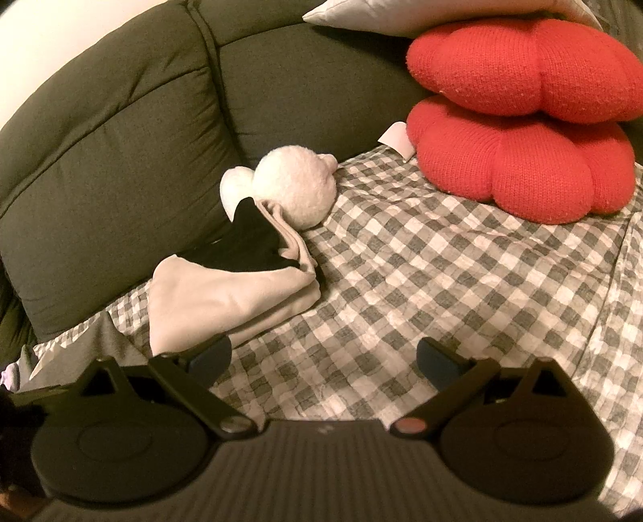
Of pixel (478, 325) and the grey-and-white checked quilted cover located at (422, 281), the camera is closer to pixel (478, 325).
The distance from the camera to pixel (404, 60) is 42.3 centimetres.
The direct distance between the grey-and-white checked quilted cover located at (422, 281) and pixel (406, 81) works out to 37.7 centimetres.
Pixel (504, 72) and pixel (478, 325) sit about 24.9 centimetres from each other.
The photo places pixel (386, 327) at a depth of 26.3 centimetres.
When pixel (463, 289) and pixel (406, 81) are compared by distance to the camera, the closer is pixel (463, 289).
